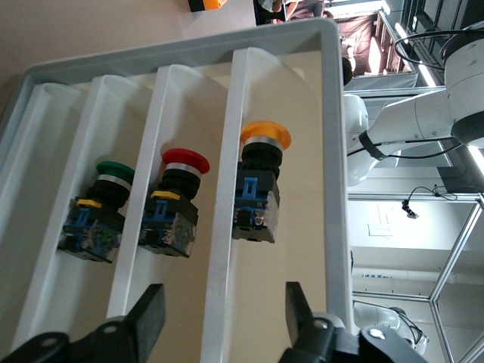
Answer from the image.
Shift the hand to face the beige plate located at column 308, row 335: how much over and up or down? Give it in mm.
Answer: not in view
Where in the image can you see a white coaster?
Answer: no white coaster in this image
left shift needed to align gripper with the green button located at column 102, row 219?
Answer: yes
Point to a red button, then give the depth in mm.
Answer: column 175, row 208, 196 mm
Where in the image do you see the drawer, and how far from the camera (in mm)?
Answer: column 333, row 151, 174 mm
